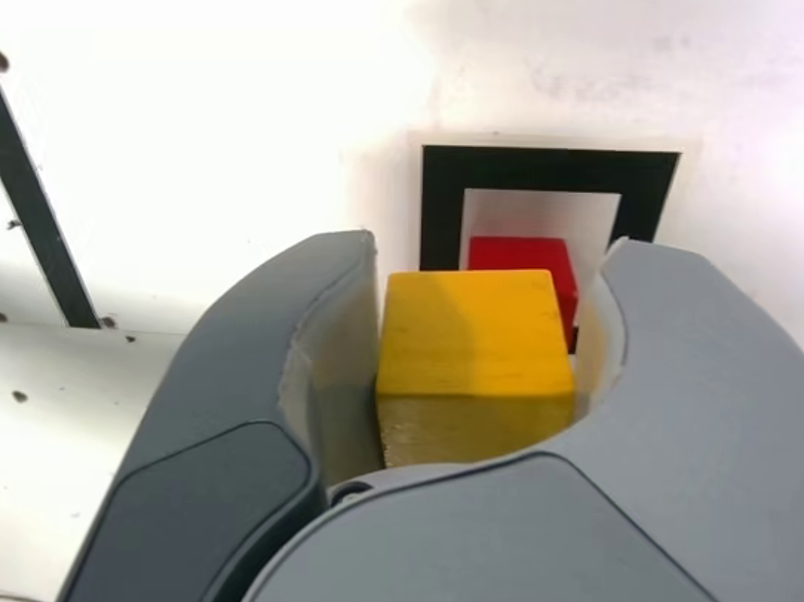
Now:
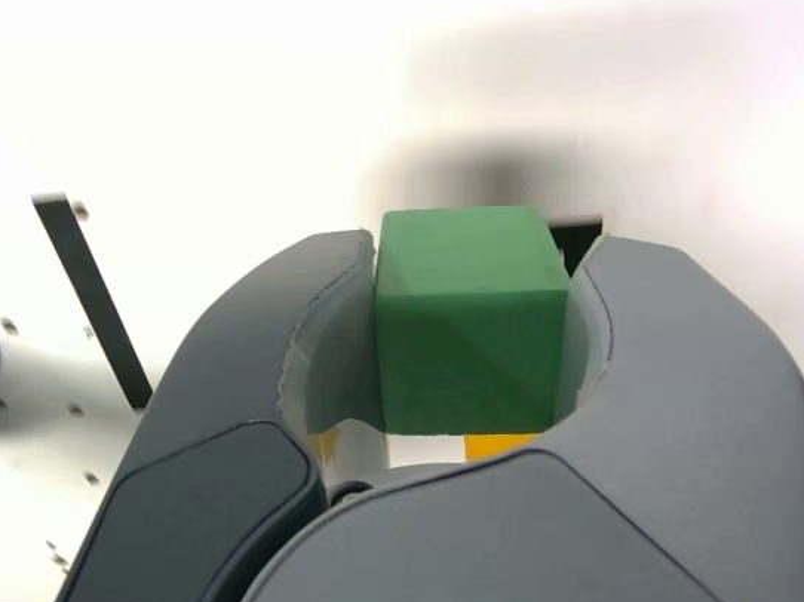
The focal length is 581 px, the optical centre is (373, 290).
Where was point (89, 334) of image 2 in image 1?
[13, 225]
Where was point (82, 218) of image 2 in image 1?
[0, 69]
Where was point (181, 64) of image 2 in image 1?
out of view
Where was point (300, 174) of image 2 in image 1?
[296, 43]
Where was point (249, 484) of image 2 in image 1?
on the gripper
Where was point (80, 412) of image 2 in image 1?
[4, 319]
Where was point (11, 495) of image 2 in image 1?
out of view
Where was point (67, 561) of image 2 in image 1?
out of view
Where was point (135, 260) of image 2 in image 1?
[73, 138]
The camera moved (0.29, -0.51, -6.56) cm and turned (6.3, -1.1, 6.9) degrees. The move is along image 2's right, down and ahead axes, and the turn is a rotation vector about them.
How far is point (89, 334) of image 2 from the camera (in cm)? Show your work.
In image 1: (13, 225)
Lens distortion: small
Without the rotation = (13, 225) rotated by (-6.3, 1.1, -6.9) degrees = (28, 332)
Parallax in x = 28 - 89 = -61 px
Pixels from centre = 28 - 373 = -345 px
Depth = (focal length · move right - pixels from centre · move ahead) / parallax = (581 · 0.29 - (-345) · (-6.56)) / (-61) = (168.49 - 2263.2) / (-61) = -2094.71 / (-61) = 34.3 cm
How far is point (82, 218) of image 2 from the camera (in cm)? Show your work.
In image 1: (0, 69)
Lens distortion: small
Without the rotation = (0, 69) rotated by (-6.3, 1.1, -6.9) degrees = (7, 185)
Parallax in x = 7 - 82 = -75 px
Pixels from centre = 7 - 373 = -366 px
Depth = (focal length · move right - pixels from centre · move ahead) / parallax = (581 · 0.29 - (-366) · (-6.56)) / (-75) = (168.49 - 2400.96) / (-75) = -2232.47 / (-75) = 29.8 cm
